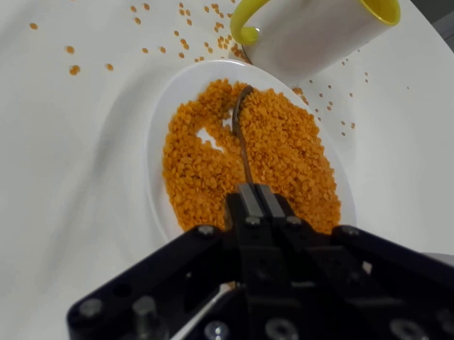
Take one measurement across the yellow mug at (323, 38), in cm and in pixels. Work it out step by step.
Real span ≈ 10.3 cm
Endpoints: (233, 38), (373, 38)
Span in pixels = 373 - 233 = 140 px
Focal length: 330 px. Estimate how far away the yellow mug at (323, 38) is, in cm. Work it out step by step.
Depth = focal length * real span / span in pixels = 330 * 10.3 / 140 = 24.3 cm
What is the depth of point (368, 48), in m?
0.445
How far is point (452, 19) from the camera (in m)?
1.761
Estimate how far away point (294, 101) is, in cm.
28.0
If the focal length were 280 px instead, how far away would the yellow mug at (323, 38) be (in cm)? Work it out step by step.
Depth = focal length * real span / span in pixels = 280 * 10.3 / 140 = 20.6 cm
